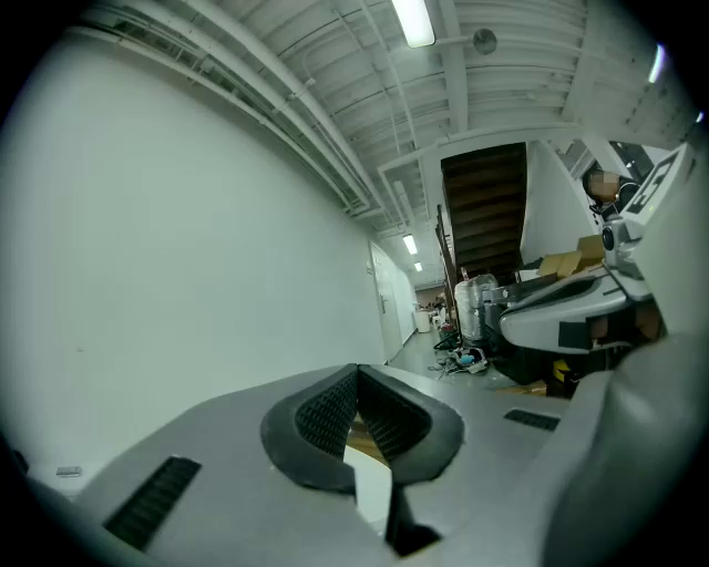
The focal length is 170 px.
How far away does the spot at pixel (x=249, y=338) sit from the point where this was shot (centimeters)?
Somewhere near 72.3 cm.
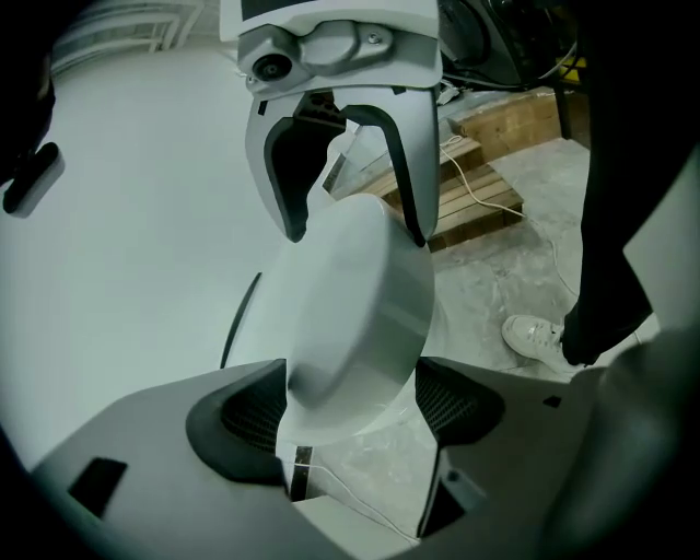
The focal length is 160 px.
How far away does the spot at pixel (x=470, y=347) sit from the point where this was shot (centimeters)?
Somewhere near 44.3 cm.
